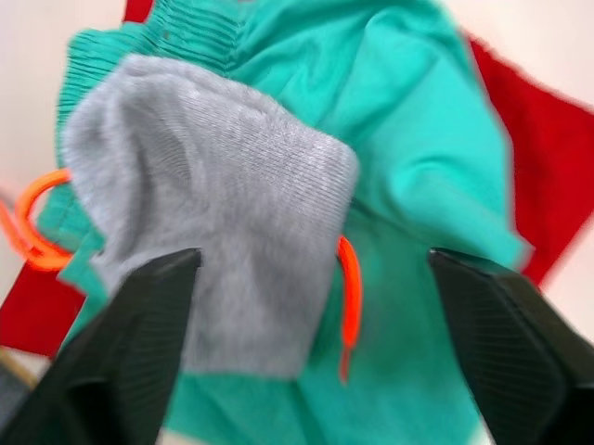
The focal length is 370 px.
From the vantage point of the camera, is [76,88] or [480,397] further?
[76,88]

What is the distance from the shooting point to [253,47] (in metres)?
0.134

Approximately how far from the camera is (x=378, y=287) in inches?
4.33

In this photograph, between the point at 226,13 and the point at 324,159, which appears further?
the point at 226,13

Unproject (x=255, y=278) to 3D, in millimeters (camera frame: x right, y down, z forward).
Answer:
(-13, 18, 109)

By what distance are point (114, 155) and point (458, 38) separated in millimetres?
111

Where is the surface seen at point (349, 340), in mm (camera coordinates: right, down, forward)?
(16, 37, 110)

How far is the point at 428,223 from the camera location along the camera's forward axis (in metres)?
0.095

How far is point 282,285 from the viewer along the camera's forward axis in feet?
0.353

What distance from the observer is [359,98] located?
11.1cm

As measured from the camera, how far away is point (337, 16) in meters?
0.124

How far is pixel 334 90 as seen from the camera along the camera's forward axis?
4.69 inches

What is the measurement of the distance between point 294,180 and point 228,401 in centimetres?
7.8

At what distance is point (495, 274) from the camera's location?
0.072m

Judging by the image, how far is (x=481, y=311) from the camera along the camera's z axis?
74 millimetres

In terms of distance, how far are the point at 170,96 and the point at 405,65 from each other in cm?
7.0

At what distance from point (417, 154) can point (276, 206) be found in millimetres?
41

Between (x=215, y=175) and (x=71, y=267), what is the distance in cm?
7.1

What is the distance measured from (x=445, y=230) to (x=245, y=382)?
3.14 inches

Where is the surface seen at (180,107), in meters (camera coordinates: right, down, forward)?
(-0.034, -0.032, 0.104)

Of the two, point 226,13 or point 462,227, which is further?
point 226,13
